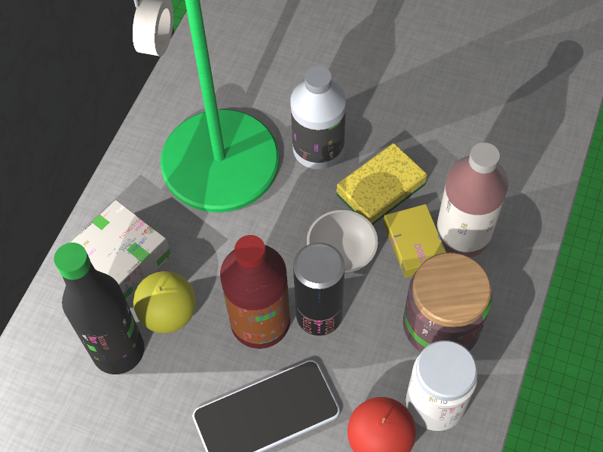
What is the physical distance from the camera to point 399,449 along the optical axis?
0.956m

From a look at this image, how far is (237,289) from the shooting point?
95.4 centimetres

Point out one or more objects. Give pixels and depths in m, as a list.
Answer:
- jar [447, 301]: 0.979 m
- box [123, 246]: 1.083 m

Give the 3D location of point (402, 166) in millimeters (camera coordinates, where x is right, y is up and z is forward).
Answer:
(122, 72, 1150)

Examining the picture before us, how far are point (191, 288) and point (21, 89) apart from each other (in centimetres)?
50.9

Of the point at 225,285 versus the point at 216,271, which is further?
the point at 216,271

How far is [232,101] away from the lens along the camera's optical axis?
48.55 inches

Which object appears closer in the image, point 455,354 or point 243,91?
point 455,354

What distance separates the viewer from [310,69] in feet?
3.524

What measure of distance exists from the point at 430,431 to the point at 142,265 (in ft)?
1.211

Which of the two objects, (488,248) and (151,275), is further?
(488,248)

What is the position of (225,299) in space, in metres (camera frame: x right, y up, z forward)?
(-0.080, -0.077, 0.995)

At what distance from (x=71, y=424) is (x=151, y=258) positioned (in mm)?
202

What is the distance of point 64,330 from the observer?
1.083 metres

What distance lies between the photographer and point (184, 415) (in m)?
1.032

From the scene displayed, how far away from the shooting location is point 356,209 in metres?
1.137

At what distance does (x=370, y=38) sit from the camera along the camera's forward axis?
1.279 metres

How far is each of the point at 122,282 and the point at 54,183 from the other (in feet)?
1.874
